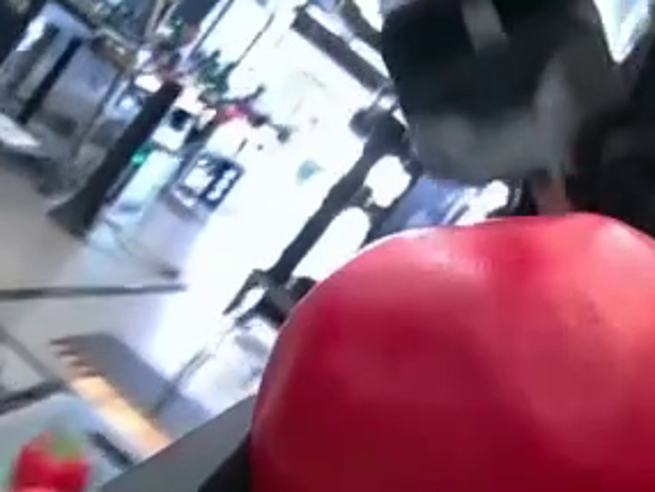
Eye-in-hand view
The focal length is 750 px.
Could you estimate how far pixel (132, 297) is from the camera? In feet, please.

12.9 feet, roughly.

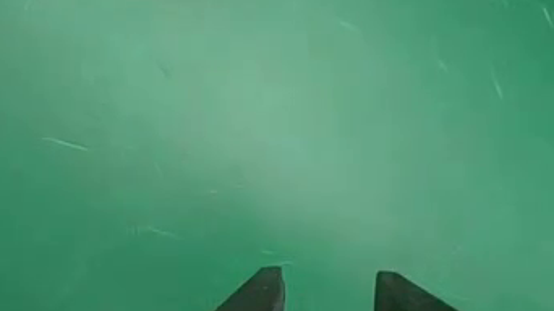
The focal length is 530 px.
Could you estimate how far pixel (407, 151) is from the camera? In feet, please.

0.9 feet, roughly.

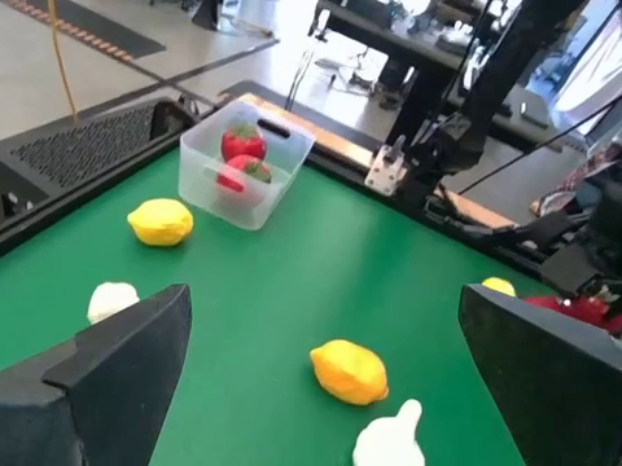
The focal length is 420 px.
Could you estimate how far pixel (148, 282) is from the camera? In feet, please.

1.4 feet, roughly.

